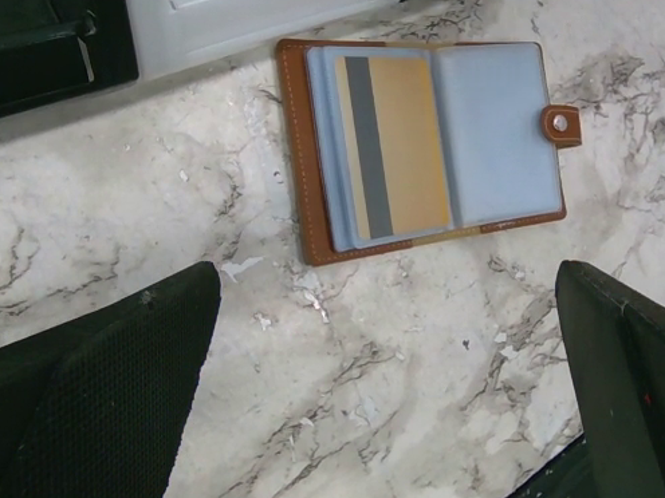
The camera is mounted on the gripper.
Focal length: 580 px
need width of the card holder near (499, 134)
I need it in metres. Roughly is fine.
Approx. 0.10 metres
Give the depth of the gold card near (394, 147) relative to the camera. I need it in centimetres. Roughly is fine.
Approx. 28 centimetres
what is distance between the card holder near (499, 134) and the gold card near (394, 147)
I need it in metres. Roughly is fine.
Approx. 0.07 metres
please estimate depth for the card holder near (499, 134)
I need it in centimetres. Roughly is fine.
Approx. 32 centimetres
